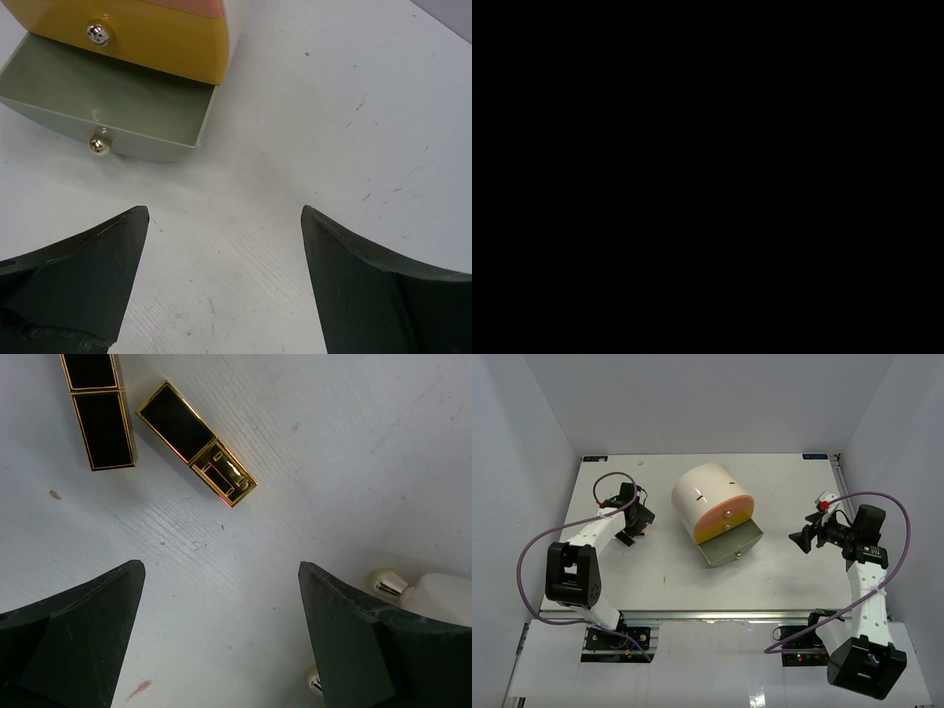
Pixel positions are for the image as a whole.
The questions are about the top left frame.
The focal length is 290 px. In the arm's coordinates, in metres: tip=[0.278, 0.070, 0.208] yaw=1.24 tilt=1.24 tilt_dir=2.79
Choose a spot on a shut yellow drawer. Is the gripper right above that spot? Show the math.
Shut yellow drawer: pixel (148, 38)
Going straight down, the gripper lands at: (221, 254)
Error right in the picture ≈ -0.071 m
Error up in the picture ≈ 0.172 m
Picture right, in the arm's axes = (cos(yaw), sin(yaw)) = (cos(1.24), sin(1.24)) = (0.325, 0.946)
Picture up, in the arm's axes = (-sin(yaw), cos(yaw)) = (-0.946, 0.325)
Move = error right * picture right + error up * picture up = -0.071 * (0.325, 0.946) + 0.172 * (-0.946, 0.325) = (-0.186, -0.011) m
Target = tip + move = (0.278, 0.070) + (-0.186, -0.011) = (0.092, 0.059) m
Length of the move = sqrt((-0.186)^2 + (-0.011)^2) = 0.186 m
Lined up (within 0.02 m)? 0.186 >= 0.02, so no
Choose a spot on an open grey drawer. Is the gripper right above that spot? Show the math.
Open grey drawer: pixel (111, 96)
Going straight down, the gripper lands at: (221, 254)
Error right in the picture ≈ -0.146 m
Error up in the picture ≈ 0.191 m
Picture right, in the arm's axes = (cos(yaw), sin(yaw)) = (cos(1.24), sin(1.24)) = (0.325, 0.946)
Picture up, in the arm's axes = (-sin(yaw), cos(yaw)) = (-0.946, 0.325)
Move = error right * picture right + error up * picture up = -0.146 * (0.325, 0.946) + 0.191 * (-0.946, 0.325) = (-0.228, -0.076) m
Target = tip + move = (0.278, 0.070) + (-0.228, -0.076) = (0.050, -0.006) m
Length of the move = sqrt((-0.228)^2 + (-0.076)^2) = 0.240 m
Lined up (within 0.02 m)? 0.240 >= 0.02, so no
